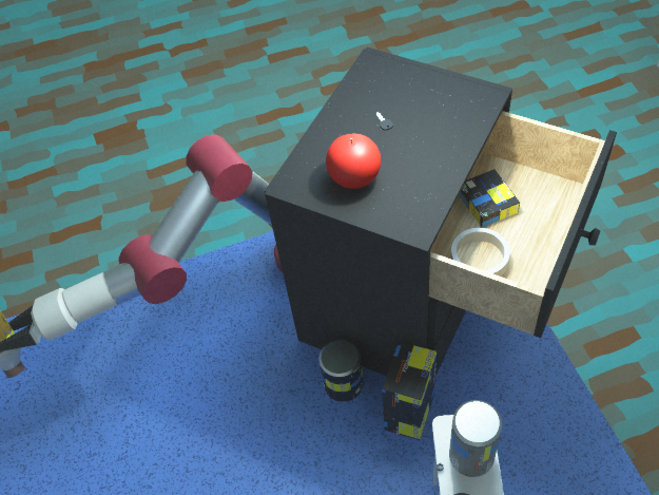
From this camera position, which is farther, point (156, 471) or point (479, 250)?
point (156, 471)

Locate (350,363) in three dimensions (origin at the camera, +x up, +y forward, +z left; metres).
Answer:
(-0.203, 1.399, -0.037)

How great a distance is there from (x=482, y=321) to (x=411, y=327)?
0.960 ft

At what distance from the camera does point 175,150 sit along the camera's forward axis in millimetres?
2723

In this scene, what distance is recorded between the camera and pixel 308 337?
1.527 metres

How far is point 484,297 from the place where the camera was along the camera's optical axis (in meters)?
1.172

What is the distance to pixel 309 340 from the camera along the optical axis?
1.536 m

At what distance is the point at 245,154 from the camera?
2.688m

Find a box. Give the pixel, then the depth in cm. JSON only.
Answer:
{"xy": [489, 198], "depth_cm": 130.7}

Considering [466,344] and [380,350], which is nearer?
[380,350]

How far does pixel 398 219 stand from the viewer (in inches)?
45.48

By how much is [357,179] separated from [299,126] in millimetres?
1633

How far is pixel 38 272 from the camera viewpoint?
2.468m

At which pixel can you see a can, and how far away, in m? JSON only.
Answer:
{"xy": [475, 438], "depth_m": 1.046}

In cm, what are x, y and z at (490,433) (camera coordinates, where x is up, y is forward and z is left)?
(-24.5, 104.8, -21.3)

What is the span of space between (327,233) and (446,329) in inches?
13.39

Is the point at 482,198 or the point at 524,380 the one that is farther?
the point at 524,380

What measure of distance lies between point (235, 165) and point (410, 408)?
492 millimetres

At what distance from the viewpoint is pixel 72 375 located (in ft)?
5.113
